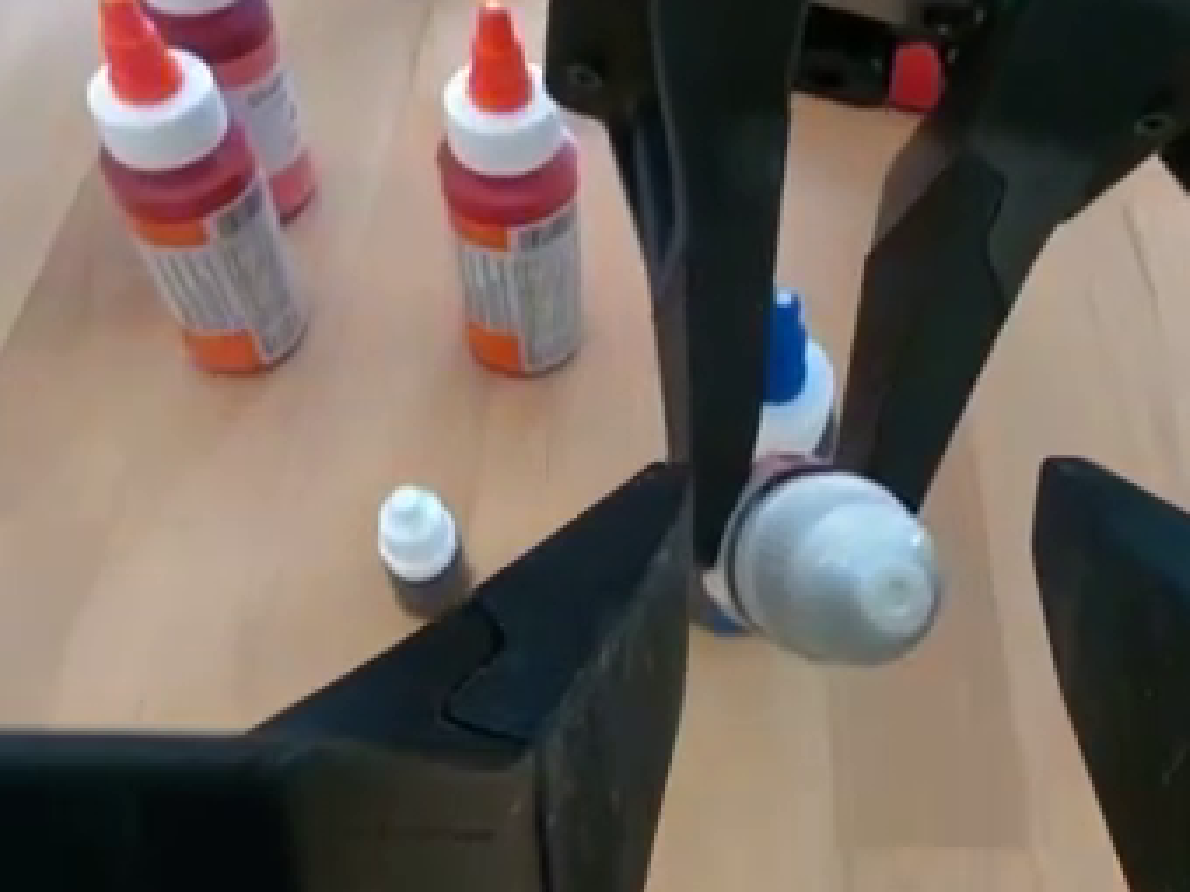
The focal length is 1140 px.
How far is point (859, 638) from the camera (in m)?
0.10
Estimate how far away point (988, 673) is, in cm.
29.3
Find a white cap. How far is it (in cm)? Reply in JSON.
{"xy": [834, 561], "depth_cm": 10.5}
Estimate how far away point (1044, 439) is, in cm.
34.0
